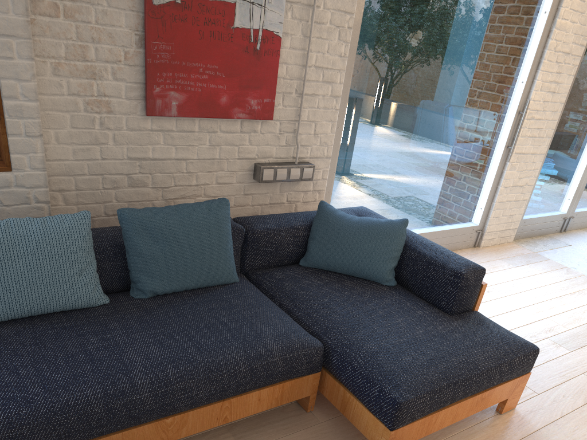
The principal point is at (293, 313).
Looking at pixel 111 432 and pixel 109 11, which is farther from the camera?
pixel 109 11

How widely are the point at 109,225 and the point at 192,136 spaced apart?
2.16 feet

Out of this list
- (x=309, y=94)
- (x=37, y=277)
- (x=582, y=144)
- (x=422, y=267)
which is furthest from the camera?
(x=582, y=144)

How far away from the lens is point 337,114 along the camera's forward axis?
316 centimetres

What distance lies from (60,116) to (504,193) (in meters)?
3.80

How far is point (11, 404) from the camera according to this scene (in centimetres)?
162

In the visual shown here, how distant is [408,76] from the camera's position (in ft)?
11.3

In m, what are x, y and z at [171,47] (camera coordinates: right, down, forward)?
(-0.59, -1.28, 2.41)

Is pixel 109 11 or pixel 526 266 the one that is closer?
pixel 109 11

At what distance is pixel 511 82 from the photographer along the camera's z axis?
4078 millimetres

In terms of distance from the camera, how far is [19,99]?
80.6 inches

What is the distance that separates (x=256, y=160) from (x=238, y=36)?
0.67 m

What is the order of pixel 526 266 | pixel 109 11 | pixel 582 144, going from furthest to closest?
pixel 582 144 > pixel 526 266 > pixel 109 11

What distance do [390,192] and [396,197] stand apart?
100mm

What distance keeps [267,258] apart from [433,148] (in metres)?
1.95

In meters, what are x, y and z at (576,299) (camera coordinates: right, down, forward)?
(2.29, -0.11, 4.05)

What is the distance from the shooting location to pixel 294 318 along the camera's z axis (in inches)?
96.3

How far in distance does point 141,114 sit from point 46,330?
1212mm

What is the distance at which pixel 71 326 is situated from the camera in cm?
202

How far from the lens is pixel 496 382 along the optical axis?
7.61 ft

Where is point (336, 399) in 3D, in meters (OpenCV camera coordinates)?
(0.19, 0.39, 2.28)

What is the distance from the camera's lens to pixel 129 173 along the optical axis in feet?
8.58
